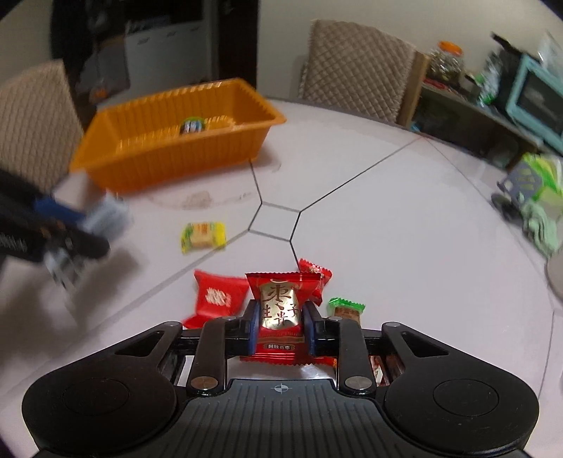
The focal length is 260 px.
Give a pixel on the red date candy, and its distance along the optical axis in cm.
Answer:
(279,310), 12.9 cm

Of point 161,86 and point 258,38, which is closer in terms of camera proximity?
point 258,38

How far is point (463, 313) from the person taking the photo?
20.1 centimetres

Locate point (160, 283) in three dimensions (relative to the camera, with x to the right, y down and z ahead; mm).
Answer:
(-102, 34, 204)

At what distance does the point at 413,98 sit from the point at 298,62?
66.0cm

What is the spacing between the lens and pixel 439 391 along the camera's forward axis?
4.7 centimetres

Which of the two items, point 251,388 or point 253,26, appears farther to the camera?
point 253,26

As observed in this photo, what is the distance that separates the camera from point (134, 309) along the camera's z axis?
0.19m

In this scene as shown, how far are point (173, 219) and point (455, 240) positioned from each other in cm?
32.0

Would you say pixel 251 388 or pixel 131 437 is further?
pixel 251 388

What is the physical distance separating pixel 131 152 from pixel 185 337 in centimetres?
25.1

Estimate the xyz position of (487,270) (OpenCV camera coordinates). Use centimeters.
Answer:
(24.2, 3.1, 23.8)

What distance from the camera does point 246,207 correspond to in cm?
27.0

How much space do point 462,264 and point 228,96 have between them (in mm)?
444

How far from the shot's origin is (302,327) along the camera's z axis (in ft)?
0.41

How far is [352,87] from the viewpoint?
0.92m

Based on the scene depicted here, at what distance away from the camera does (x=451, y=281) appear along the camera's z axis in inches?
8.88

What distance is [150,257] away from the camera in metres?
0.22
